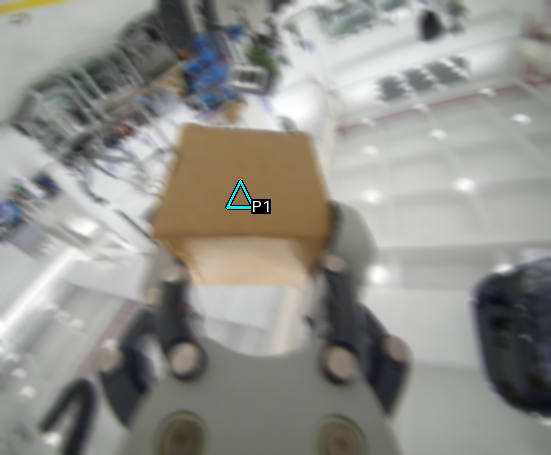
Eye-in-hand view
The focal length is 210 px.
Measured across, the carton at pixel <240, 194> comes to 80 mm.
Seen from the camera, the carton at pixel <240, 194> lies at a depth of 99 mm.
